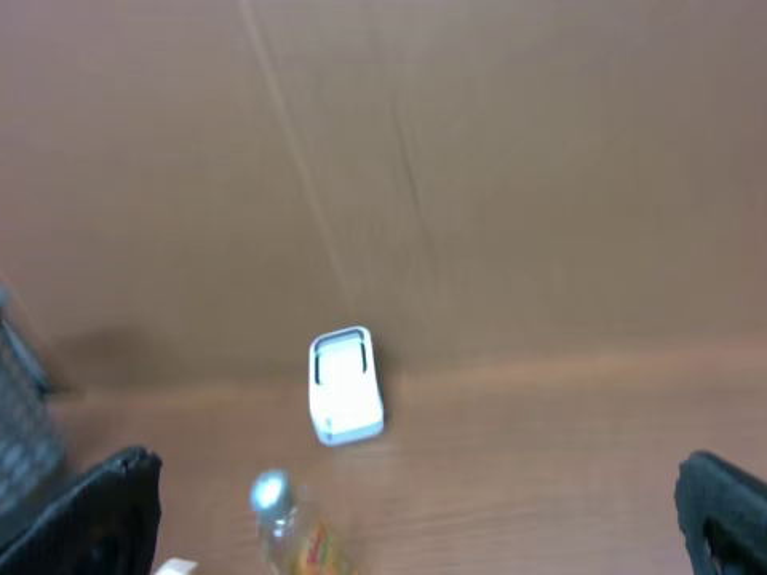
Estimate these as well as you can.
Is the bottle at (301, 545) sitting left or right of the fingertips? Left.
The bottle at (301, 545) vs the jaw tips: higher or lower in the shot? Lower.
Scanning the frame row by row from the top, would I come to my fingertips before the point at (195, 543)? Yes.
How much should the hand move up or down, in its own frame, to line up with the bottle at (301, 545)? Down 11.7 inches.
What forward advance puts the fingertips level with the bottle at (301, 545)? 8.8 inches.
